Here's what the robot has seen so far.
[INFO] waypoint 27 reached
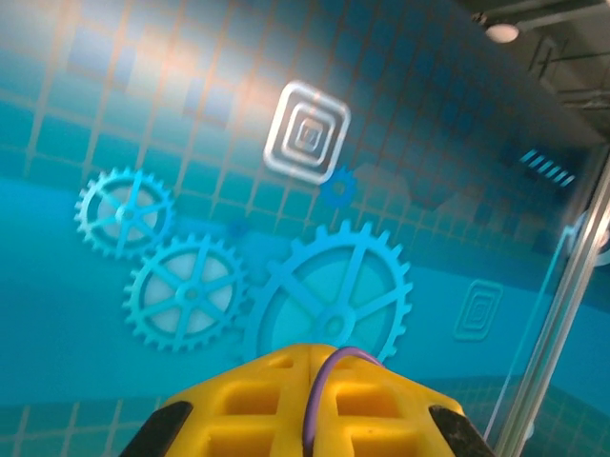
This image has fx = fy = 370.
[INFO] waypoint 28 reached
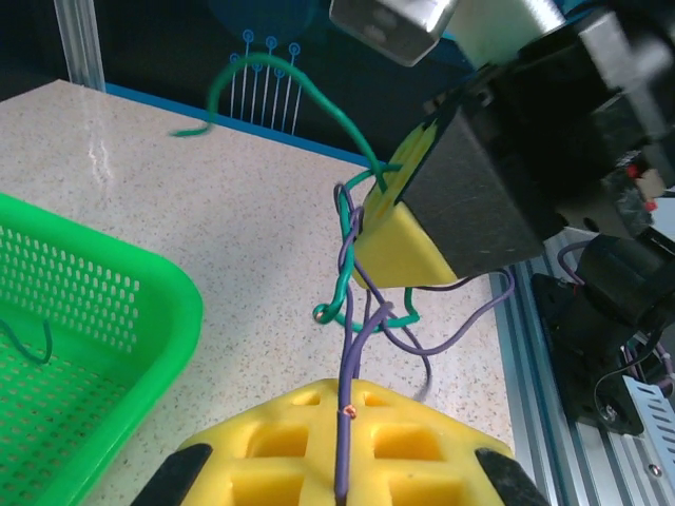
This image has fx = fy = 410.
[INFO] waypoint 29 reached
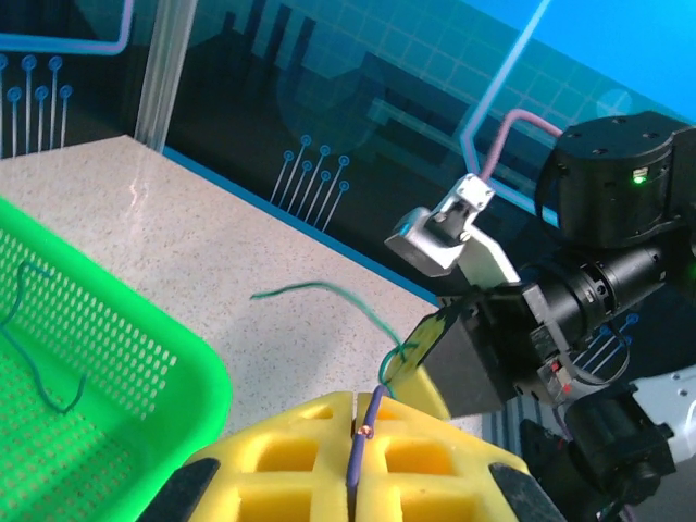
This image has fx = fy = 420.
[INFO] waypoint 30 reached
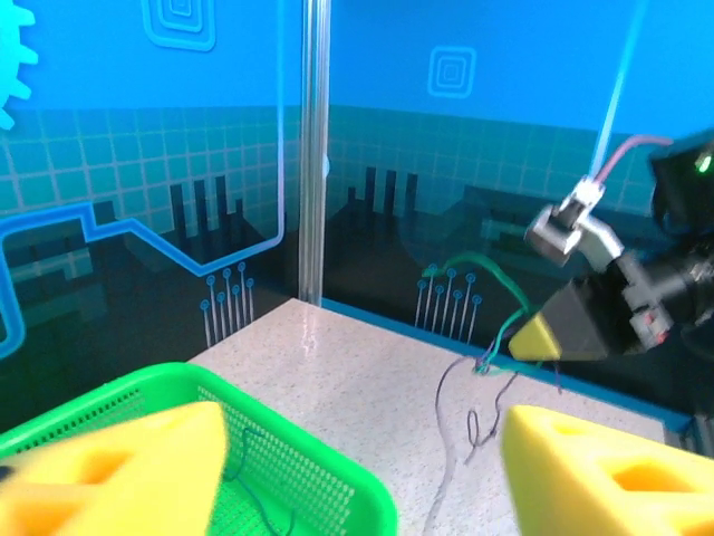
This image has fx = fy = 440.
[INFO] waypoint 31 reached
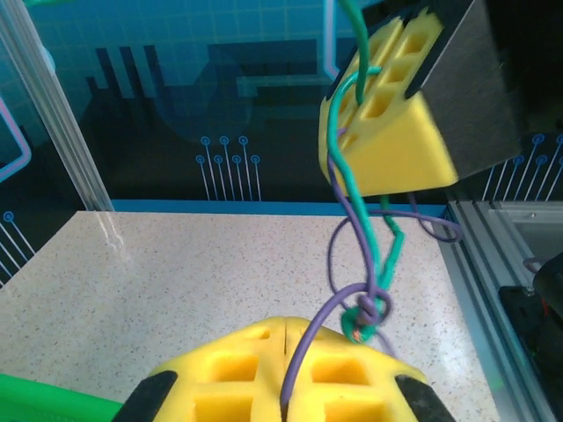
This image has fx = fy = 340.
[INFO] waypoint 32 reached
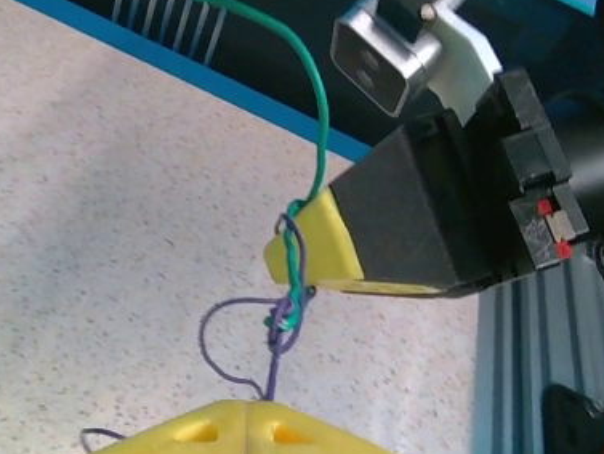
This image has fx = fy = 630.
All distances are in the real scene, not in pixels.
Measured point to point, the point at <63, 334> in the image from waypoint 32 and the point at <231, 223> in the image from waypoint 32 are 16.6cm apart.
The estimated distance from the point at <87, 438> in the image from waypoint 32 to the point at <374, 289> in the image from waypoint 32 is 19.9cm.
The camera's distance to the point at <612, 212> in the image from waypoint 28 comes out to 12.7cm.
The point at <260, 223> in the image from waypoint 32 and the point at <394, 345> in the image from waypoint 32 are 14.0cm apart.
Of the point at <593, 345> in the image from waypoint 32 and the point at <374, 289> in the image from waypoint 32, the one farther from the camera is the point at <593, 345> in the image from waypoint 32.
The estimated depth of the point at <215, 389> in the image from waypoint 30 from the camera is 52.5cm.
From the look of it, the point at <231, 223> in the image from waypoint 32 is 49.4cm from the camera.
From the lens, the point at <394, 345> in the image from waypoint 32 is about 47.2cm away.
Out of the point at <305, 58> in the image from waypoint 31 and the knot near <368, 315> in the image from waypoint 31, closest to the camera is the knot near <368, 315> in the image from waypoint 31.
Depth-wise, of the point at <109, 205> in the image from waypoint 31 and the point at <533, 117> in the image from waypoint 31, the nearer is the point at <533, 117> in the image from waypoint 31.
